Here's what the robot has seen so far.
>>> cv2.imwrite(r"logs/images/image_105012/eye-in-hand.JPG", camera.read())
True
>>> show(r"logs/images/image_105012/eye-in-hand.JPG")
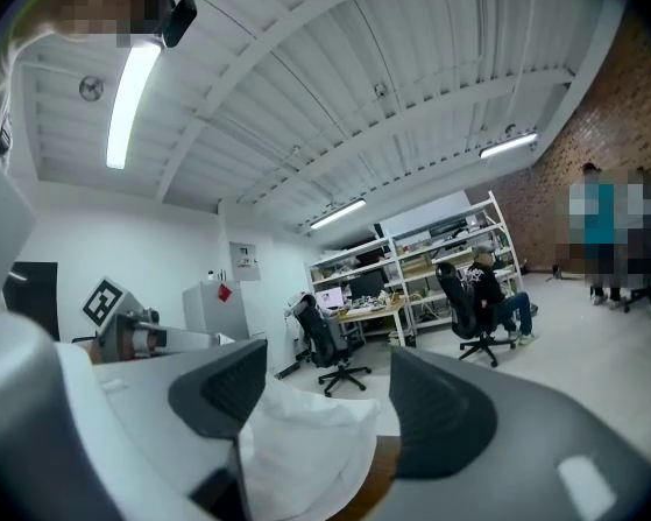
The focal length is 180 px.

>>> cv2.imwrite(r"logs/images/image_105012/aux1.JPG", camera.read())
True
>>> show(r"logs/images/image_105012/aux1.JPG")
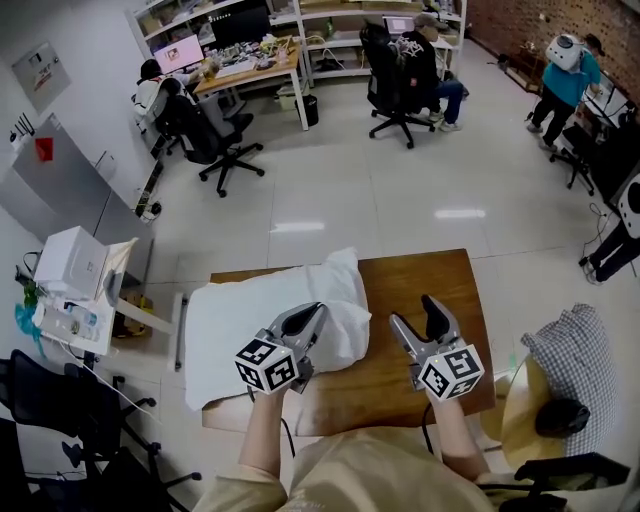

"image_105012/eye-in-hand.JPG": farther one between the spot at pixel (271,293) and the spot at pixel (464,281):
the spot at pixel (271,293)
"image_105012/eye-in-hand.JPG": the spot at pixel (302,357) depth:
2.5 m
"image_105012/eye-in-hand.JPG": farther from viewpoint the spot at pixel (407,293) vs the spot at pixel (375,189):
the spot at pixel (375,189)
